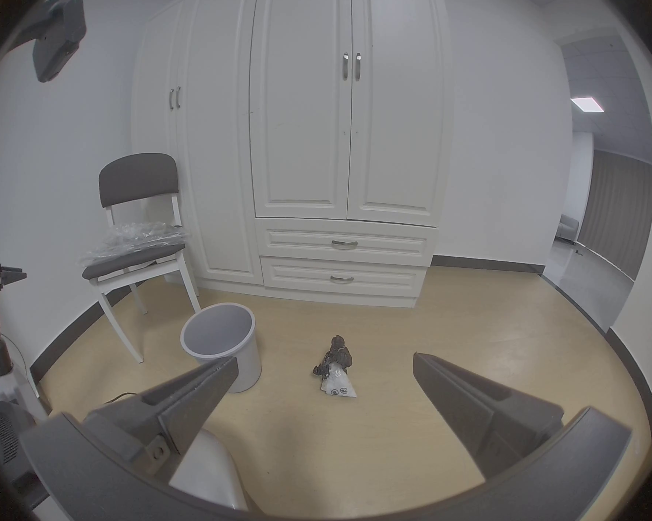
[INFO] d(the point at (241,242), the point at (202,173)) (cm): 37.6
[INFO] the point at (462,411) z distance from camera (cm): 5.0
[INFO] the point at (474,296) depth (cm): 103.4
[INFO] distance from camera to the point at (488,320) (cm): 83.4
